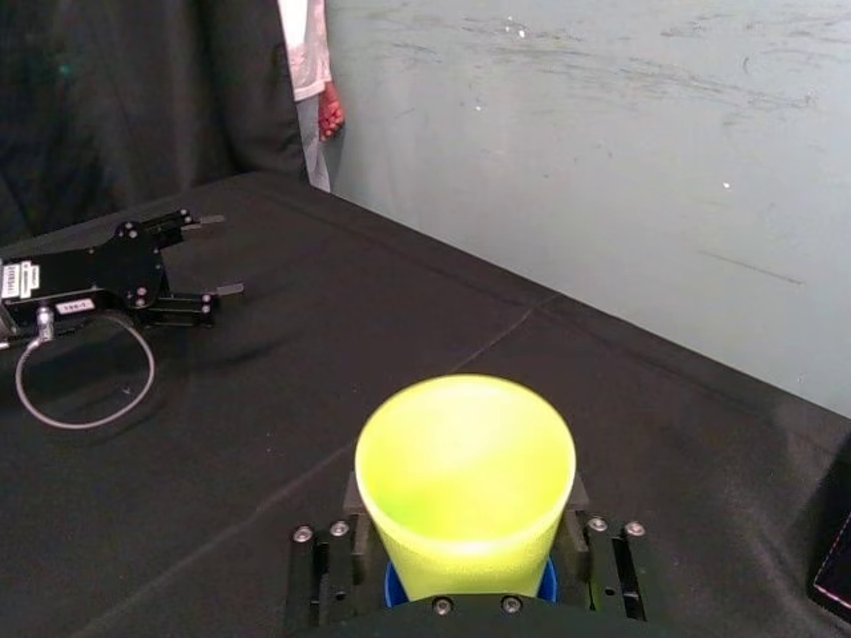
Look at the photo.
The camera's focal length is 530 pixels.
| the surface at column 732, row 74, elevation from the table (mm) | 157 |
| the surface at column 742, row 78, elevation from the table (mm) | 155 |
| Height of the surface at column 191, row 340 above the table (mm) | 0 |
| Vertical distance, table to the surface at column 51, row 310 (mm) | 101 |
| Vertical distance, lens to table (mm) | 285 |
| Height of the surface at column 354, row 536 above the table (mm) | 157 |
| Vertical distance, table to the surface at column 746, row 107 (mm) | 127 |
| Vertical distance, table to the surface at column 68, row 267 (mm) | 118 |
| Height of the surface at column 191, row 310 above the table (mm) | 86 |
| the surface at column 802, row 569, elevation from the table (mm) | 0 |
